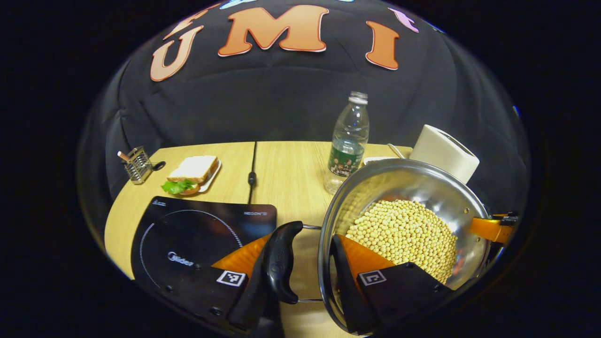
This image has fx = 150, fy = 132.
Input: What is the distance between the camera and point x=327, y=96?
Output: 365 mm.
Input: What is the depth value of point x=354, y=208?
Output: 182 mm.
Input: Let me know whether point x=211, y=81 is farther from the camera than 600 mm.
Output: No.
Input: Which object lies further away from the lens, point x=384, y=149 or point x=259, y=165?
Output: Point x=384, y=149.
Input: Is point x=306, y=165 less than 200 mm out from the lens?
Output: No.
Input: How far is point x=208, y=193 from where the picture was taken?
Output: 303 mm.
